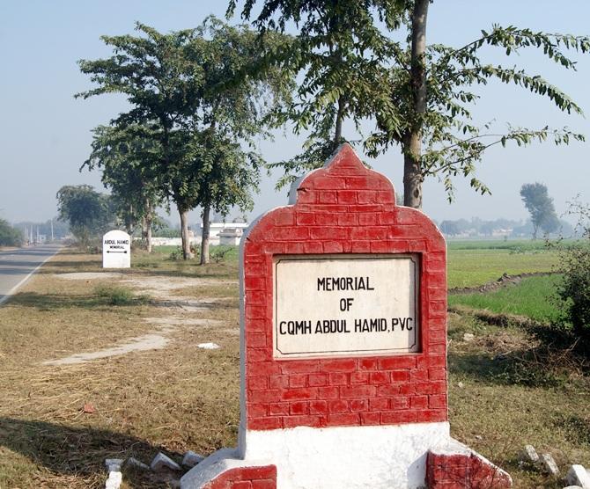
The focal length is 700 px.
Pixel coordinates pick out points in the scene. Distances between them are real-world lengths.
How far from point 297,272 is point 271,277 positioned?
20 centimetres

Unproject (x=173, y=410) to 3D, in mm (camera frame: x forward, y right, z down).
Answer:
(6984, -1216, 1667)

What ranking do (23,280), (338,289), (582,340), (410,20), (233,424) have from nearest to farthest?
(338,289) → (233,424) → (582,340) → (410,20) → (23,280)

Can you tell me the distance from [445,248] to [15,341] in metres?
8.43

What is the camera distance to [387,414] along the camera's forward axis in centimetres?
479

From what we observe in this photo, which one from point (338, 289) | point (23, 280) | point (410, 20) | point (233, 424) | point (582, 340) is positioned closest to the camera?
point (338, 289)

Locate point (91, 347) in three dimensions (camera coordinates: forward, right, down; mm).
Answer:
(10711, -3140, 1594)

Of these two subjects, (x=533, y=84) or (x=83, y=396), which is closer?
(x=83, y=396)

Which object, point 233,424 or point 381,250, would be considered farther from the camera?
point 233,424

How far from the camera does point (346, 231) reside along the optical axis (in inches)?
187

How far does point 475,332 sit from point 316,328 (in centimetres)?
781

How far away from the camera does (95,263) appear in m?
40.0

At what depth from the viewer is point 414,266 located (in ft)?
16.1

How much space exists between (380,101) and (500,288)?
16.3 m

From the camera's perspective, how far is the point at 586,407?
7.17 metres

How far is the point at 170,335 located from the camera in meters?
12.1

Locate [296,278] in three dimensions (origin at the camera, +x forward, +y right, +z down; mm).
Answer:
(4719, 9, 230)

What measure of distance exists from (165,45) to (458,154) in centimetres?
2336

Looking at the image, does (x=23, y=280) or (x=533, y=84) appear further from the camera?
(x=23, y=280)

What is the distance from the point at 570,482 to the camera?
15.9 ft

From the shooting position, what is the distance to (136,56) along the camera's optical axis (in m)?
31.0

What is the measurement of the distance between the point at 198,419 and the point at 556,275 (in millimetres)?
25268

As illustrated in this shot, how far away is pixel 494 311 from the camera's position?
1513 cm
